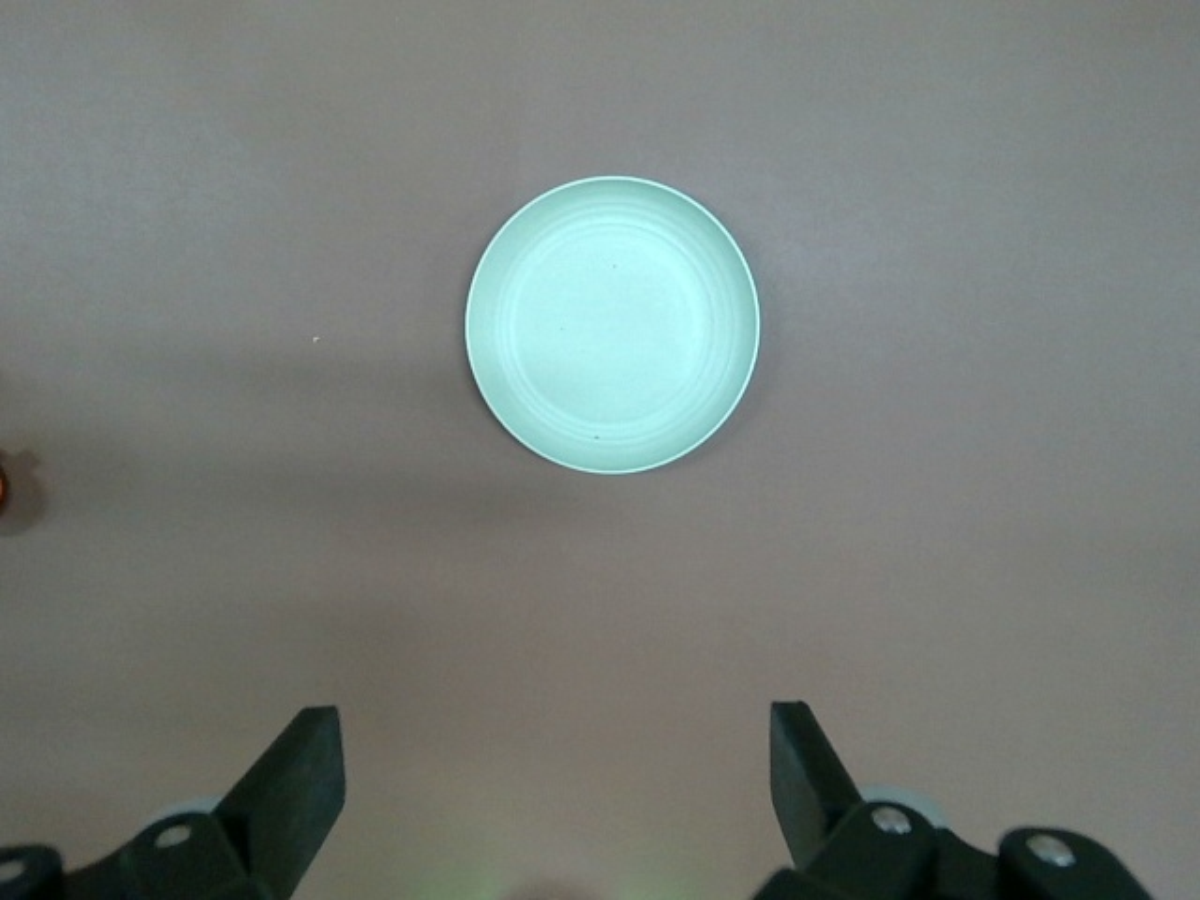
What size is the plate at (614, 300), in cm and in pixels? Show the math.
Actual size ≈ 23.0 cm
Opposite edges: (612, 177), (612, 473)
Size in pixels = 473 − 177 = 296 px
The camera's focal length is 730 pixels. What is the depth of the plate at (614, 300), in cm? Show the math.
Distance from the camera = focal length × actual size / size in pixels = 730 × 23.0 / 296 = 56.7 cm
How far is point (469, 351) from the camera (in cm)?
56.8
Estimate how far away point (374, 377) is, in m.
0.593
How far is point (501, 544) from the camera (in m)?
0.621
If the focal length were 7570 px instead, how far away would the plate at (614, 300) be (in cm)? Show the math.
Distance from the camera = focal length × actual size / size in pixels = 7570 × 23.0 / 296 = 588.2 cm
